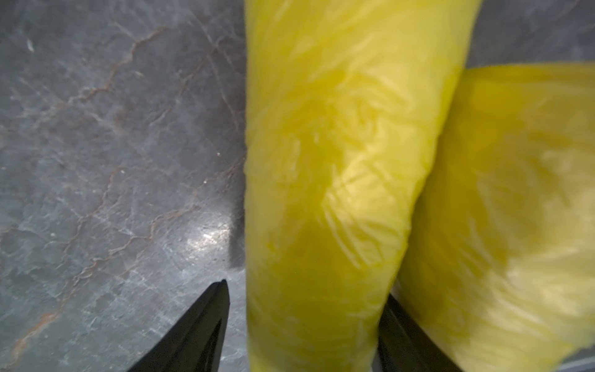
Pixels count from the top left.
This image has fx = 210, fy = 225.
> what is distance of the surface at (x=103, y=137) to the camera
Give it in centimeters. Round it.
9 centimeters
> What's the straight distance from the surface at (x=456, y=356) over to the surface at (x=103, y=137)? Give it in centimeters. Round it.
15 centimeters
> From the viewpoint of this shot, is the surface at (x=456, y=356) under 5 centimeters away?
No
